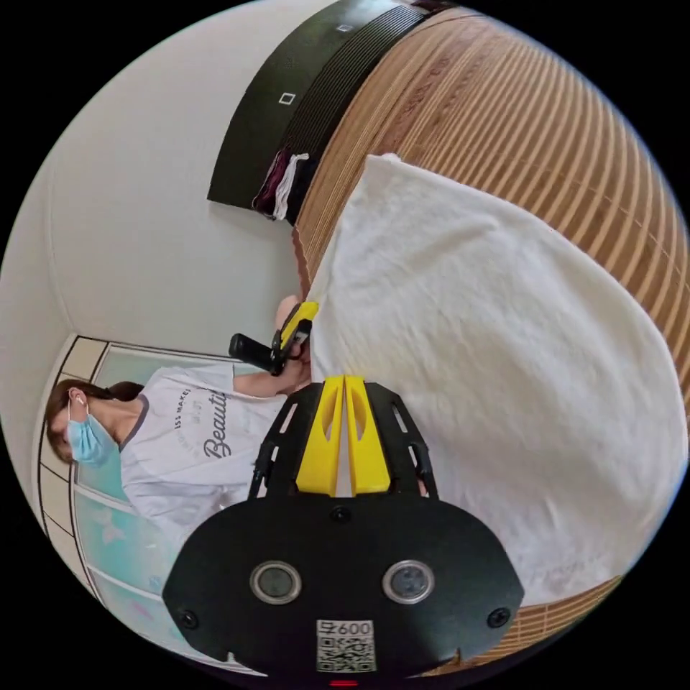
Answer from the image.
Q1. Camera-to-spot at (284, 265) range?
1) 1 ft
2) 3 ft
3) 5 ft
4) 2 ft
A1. 3

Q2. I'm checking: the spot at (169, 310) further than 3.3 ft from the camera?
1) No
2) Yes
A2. 2

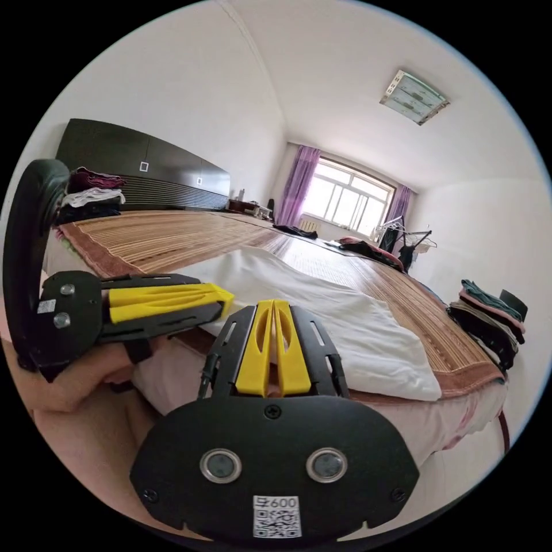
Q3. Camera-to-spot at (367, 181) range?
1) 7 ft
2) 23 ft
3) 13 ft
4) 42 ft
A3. 3

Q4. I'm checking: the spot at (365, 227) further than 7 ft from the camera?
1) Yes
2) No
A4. 1

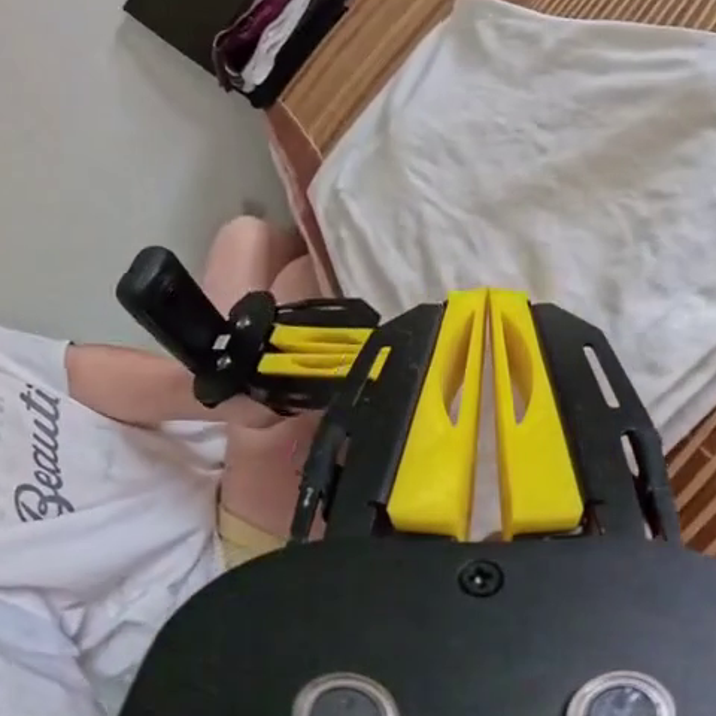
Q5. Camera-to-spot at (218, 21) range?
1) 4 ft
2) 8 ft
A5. 1

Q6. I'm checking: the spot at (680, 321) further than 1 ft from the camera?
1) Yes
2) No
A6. 2

